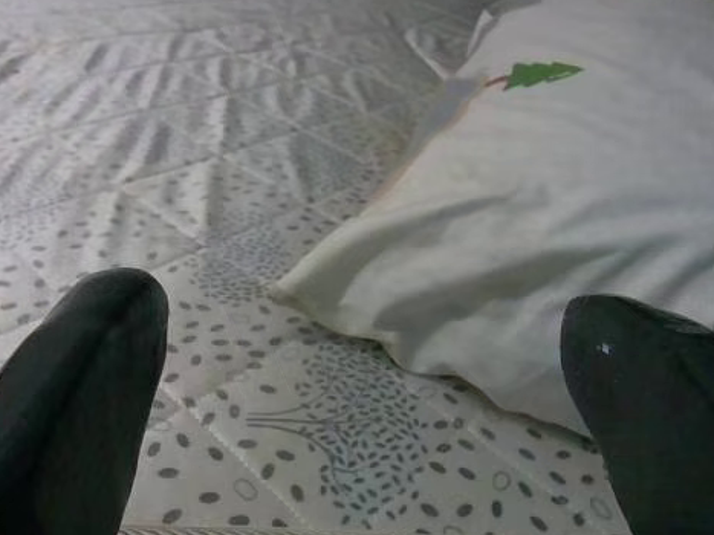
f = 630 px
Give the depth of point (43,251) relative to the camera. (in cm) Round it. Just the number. 38
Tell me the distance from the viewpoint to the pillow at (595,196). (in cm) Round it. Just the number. 30
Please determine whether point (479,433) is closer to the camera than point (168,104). yep
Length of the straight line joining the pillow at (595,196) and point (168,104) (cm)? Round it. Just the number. 42
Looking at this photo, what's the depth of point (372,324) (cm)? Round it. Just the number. 34
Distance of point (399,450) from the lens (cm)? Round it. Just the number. 31
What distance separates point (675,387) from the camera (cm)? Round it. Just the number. 8
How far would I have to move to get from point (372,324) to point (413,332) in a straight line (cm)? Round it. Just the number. 2
